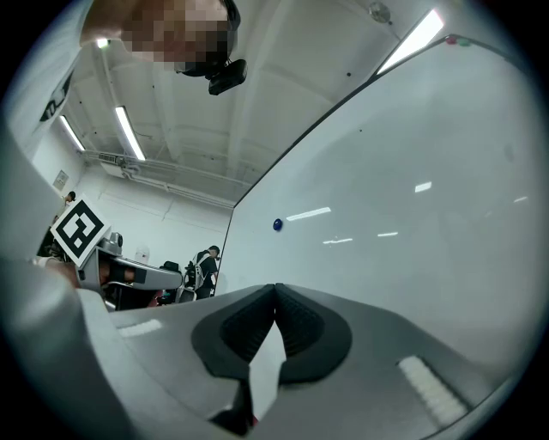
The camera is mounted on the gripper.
From the magnet at (277,224), how far is the spot at pixel (303,175)? (in cm)
Answer: 13.1 centimeters
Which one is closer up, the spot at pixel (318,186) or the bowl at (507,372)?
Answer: Bowl not found
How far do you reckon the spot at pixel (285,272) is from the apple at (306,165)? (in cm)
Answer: Not found
